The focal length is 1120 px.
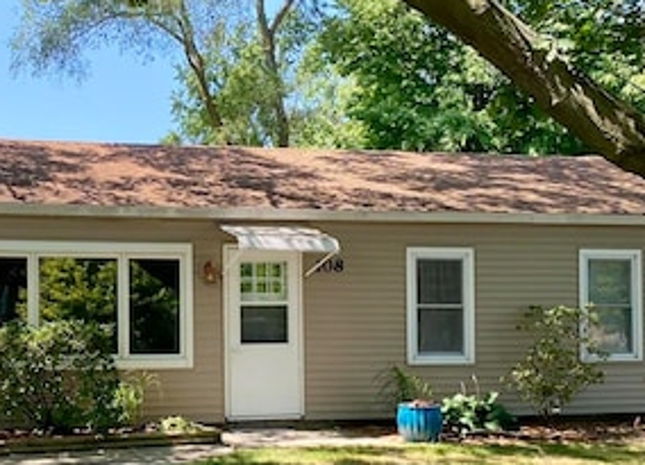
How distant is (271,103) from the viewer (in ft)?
104

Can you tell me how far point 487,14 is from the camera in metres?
7.49

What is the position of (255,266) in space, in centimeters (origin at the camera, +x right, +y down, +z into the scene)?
(-80, 40, 1314)

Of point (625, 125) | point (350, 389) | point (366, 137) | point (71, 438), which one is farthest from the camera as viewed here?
point (366, 137)

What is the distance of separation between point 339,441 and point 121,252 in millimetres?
3182

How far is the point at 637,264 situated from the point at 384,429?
4067 mm

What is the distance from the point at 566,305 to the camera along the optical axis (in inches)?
559

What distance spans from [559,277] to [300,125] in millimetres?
20624

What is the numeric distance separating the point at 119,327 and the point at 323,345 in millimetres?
2457

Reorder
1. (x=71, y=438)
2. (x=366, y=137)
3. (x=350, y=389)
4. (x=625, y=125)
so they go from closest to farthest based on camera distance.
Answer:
(x=625, y=125), (x=71, y=438), (x=350, y=389), (x=366, y=137)

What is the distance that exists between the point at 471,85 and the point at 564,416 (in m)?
13.0

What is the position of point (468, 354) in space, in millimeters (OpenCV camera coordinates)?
(1786, 1500, 13833)

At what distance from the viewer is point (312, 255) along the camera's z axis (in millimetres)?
13217

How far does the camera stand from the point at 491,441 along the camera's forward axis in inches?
490

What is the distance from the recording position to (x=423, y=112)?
84.6ft

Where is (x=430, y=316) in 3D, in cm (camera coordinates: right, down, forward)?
(131, 102, 1374)

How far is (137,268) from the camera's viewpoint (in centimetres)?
1257

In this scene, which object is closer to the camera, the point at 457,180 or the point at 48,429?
the point at 48,429

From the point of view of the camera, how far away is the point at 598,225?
46.8 ft

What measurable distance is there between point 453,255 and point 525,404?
2072 millimetres

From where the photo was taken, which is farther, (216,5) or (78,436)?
(216,5)

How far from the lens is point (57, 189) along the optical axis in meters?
12.6

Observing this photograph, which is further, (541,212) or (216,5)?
(216,5)
